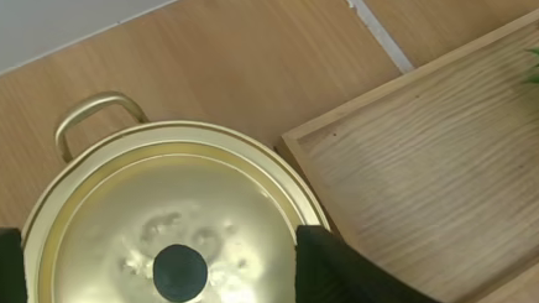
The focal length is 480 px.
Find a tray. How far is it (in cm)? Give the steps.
Position in the image: (453, 172)
Edge pixels: (417, 70), (521, 283)
Apparent size = √((521 - 417)² + (283 - 70)²) = 237 px
Actual size ≈ 15.9 cm
Distance = focal length · actual size / apparent size = 480 · 15.9 / 237 = 32.2 cm
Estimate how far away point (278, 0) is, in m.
0.408
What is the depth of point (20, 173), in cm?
34.4
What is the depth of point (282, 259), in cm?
26.0
